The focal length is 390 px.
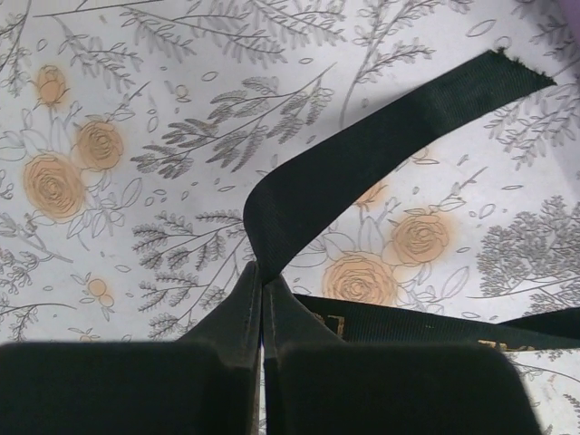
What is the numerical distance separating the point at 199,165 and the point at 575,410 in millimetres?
241

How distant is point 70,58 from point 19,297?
0.156 meters

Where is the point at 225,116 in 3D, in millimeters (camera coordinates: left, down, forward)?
(33, -51, 194)

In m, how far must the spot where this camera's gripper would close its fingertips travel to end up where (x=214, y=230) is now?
0.072

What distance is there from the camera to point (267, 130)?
19.3 centimetres

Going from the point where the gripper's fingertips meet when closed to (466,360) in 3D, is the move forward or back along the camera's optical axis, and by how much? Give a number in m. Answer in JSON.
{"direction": "back", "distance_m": 0.115}

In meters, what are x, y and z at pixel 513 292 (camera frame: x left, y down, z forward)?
(-0.113, 0.038, 0.201)

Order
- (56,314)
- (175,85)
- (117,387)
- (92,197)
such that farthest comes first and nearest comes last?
(56,314) → (92,197) → (175,85) → (117,387)

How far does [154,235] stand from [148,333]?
0.067 m

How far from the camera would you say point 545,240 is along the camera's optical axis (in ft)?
0.630

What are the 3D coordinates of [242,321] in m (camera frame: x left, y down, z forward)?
(0.011, 0.024, 0.089)

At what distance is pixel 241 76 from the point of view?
0.188 meters

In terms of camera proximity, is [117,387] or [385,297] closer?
[117,387]

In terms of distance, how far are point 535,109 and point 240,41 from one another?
0.136 meters

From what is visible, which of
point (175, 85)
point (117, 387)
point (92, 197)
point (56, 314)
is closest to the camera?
point (117, 387)

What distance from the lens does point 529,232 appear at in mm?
192

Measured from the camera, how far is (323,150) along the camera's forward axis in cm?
19.1

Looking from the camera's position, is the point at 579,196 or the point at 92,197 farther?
the point at 92,197

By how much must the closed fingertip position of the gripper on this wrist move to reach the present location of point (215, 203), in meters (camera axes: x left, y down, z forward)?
(0.031, -0.028, 0.059)

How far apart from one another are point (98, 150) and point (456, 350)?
8.49 inches

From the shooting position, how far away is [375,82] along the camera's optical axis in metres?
0.181

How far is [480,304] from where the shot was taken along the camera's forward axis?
205 mm

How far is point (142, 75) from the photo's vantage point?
0.193m

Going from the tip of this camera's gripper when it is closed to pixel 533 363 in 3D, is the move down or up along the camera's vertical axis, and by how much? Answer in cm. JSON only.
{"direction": "down", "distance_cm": 5.8}

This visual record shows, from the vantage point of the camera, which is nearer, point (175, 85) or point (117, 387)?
point (117, 387)

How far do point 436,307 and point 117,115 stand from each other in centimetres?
19.7

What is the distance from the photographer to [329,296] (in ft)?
0.705
